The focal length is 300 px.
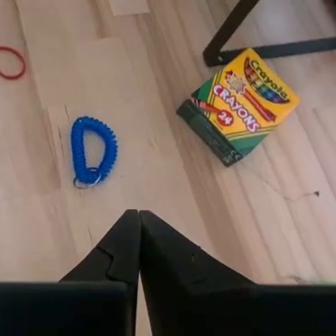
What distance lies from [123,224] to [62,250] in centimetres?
15.7

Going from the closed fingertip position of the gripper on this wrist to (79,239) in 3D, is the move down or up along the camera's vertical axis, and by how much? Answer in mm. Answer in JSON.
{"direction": "down", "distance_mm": 37}

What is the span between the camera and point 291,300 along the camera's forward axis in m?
0.038

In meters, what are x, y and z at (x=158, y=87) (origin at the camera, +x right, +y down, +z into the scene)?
(-0.011, -0.078, 0.297)

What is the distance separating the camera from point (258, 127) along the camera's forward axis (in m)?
0.287

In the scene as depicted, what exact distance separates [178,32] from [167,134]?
0.121 m

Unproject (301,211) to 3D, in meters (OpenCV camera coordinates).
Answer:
(0.122, 0.041, 0.309)

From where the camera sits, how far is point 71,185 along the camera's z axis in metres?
0.239

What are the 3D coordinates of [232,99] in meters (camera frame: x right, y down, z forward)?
(0.056, -0.062, 0.287)

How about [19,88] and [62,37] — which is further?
[62,37]

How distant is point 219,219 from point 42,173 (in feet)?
0.517

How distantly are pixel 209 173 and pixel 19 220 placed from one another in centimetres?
17.0

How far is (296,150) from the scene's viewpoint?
330 millimetres

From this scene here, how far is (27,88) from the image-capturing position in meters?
0.250

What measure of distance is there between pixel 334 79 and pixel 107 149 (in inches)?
11.10

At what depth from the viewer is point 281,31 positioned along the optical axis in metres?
0.377

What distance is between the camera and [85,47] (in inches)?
11.14

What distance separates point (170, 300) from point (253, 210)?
235 millimetres

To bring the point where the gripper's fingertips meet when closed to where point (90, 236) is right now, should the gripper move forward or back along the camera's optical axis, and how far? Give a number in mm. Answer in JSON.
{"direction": "forward", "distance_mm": 124}

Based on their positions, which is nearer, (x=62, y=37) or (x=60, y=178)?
(x=60, y=178)

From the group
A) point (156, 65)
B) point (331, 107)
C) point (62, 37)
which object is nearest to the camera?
point (62, 37)

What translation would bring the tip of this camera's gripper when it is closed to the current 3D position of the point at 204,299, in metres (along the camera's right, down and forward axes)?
(0.015, 0.003, -0.056)

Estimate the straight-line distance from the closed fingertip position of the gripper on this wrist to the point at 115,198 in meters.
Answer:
0.145

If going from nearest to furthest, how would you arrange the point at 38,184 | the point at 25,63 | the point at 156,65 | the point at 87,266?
the point at 87,266 → the point at 38,184 → the point at 25,63 → the point at 156,65

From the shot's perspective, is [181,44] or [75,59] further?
[181,44]

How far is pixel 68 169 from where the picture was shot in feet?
0.795

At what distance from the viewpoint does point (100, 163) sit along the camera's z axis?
9.88 inches
